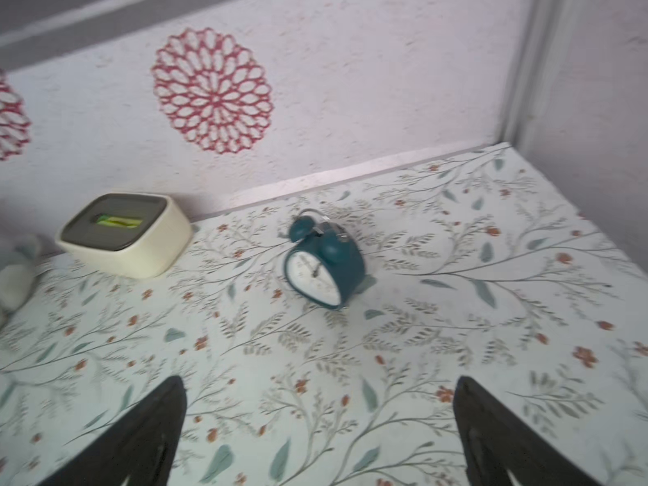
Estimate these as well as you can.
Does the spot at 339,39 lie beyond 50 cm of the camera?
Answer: no
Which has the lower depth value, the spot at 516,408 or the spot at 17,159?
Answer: the spot at 516,408
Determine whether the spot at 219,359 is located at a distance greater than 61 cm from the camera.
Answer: no
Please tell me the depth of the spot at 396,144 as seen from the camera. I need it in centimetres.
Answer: 49.2 cm
